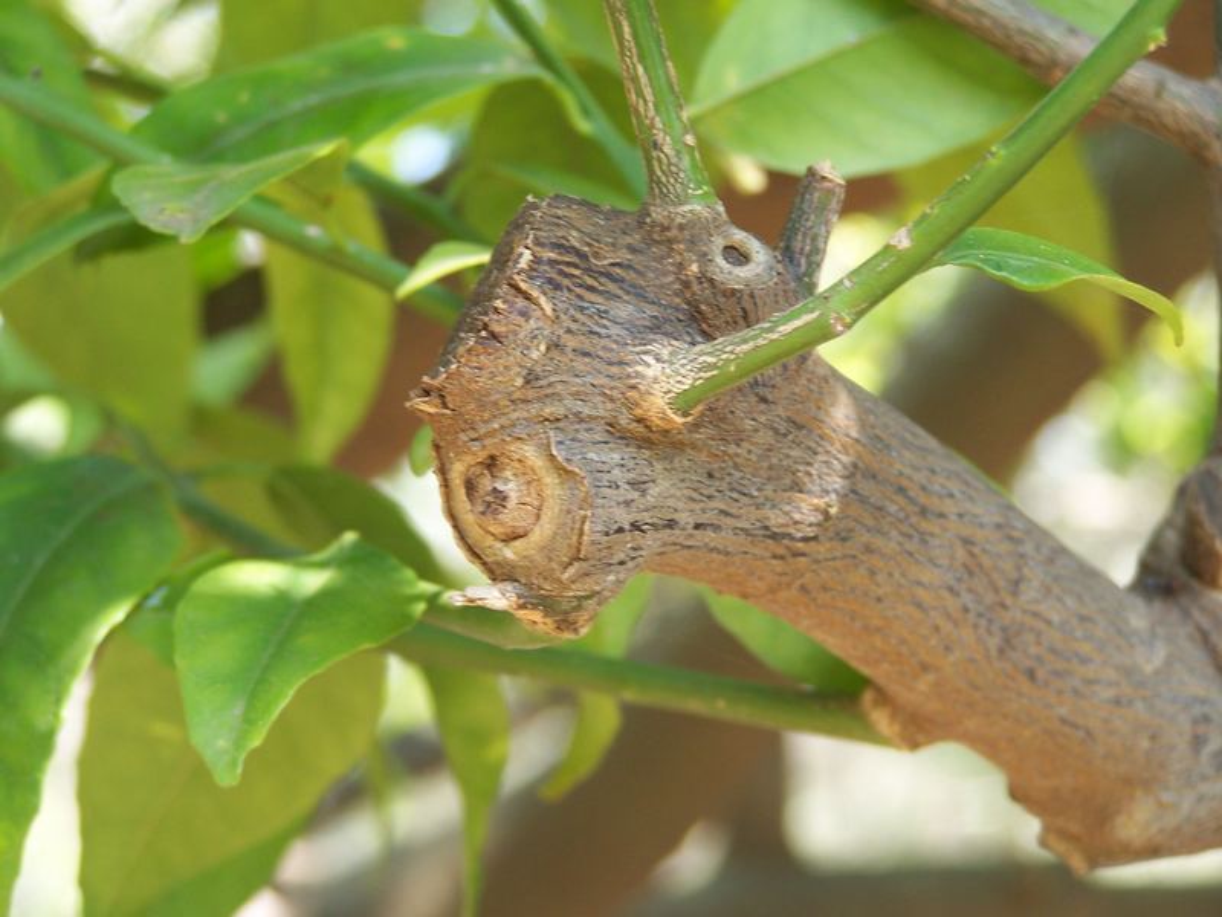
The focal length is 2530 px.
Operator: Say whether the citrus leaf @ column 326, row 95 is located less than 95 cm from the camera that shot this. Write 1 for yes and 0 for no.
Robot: 1
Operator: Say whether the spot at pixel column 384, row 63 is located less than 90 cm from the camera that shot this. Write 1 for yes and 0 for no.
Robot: 1
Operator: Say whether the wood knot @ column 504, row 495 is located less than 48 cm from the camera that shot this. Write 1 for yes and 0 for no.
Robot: 1
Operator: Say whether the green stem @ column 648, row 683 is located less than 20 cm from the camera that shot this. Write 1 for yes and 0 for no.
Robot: 0
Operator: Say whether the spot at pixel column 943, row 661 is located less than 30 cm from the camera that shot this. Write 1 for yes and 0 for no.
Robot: 0
